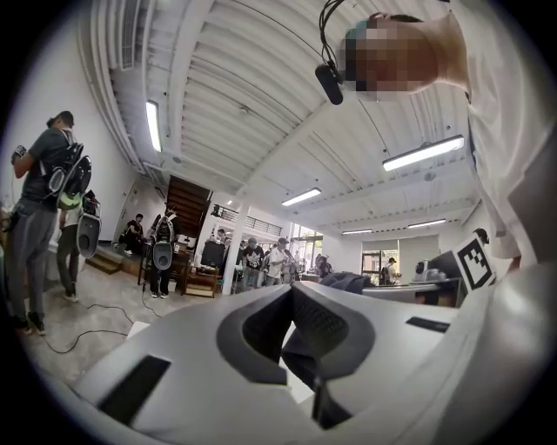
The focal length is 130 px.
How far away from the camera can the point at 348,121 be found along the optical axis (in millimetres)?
1325

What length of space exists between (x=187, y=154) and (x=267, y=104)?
210.0 cm

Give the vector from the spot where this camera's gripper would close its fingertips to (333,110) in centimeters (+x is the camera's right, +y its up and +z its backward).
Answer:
(56.7, 131.7, -111.6)

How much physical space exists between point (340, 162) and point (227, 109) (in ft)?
6.256

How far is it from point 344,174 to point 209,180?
2.957 metres

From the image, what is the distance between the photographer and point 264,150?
2.100 m

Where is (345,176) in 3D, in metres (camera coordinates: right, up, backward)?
(1.181, 0.826, -2.332)

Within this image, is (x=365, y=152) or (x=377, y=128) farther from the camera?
(x=365, y=152)

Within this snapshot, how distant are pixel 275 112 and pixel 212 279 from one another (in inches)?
126.16

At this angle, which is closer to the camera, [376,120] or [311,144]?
[376,120]

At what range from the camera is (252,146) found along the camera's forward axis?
202.5 centimetres

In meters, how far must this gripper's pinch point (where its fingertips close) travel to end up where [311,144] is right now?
2.110

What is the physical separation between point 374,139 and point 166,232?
10.722 ft

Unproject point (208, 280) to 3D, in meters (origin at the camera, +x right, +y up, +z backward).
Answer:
(-1.612, -1.310, -2.426)

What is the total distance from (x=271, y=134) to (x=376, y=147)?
156.7cm

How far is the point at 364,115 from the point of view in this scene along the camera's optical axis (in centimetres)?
118.0

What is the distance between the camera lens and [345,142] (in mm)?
1666

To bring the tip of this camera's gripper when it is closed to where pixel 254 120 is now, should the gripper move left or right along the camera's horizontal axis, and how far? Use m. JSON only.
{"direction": "left", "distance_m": 0.416}

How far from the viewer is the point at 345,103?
1.114m

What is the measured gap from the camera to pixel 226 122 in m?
1.571

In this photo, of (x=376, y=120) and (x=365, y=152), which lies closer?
(x=376, y=120)

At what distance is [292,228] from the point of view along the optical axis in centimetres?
400.7

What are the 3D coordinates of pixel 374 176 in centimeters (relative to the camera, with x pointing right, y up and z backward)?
(170.8, 81.5, -214.8)

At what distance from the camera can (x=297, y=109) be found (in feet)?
4.315
